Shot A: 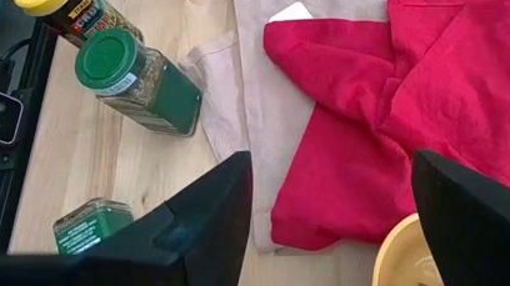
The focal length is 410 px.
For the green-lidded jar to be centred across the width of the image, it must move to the right.
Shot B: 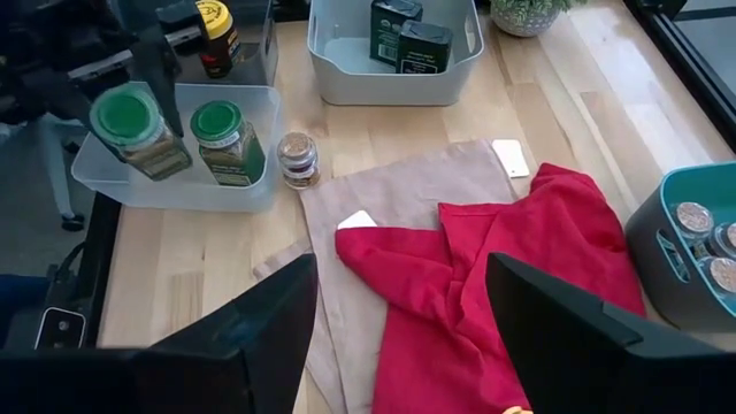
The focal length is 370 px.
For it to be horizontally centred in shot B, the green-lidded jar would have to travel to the right.
